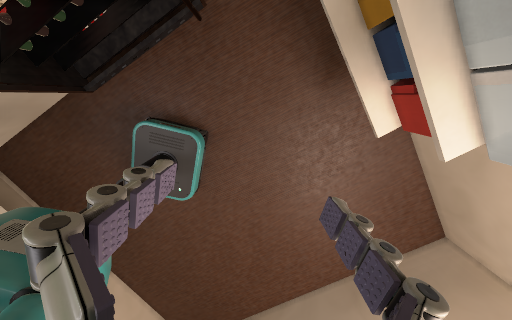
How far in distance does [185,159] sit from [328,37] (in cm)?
130.7

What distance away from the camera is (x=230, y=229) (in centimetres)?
183.9

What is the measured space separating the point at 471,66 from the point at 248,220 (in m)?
1.66

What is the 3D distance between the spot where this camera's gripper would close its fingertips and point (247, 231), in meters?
1.83

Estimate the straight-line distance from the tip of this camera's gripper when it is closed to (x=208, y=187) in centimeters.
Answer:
161.8

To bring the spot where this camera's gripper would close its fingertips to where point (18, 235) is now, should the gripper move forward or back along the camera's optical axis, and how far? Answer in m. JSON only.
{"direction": "forward", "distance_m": 0.372}

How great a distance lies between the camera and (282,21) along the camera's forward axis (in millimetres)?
1290

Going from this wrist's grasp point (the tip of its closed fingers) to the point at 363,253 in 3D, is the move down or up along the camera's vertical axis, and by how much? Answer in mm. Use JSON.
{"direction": "down", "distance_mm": 28}

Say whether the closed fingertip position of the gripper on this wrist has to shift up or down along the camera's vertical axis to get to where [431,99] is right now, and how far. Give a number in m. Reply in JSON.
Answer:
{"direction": "up", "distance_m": 0.219}

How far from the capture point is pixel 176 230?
184.6 centimetres

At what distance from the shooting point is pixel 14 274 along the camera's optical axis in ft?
1.44

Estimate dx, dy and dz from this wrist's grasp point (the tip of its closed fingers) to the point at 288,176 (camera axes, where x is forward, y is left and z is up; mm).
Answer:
(1510, -284, -118)

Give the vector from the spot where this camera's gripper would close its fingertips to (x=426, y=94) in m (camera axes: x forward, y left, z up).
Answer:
(0.464, -0.548, 0.234)

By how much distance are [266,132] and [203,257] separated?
142.6 cm

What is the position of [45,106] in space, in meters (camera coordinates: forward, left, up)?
(1.383, 1.521, 0.387)

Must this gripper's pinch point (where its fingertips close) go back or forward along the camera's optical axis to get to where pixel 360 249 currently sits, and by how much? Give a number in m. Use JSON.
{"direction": "back", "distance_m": 0.042}

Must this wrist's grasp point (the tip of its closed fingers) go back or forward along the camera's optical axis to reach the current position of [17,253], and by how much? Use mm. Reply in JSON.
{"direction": "forward", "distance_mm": 331}

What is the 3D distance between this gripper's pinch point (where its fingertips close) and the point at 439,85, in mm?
782

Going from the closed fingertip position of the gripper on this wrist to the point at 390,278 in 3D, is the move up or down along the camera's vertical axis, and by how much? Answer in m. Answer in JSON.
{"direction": "down", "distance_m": 0.027}

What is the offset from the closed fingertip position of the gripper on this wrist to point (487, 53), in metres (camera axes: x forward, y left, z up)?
(0.372, -0.631, 0.314)
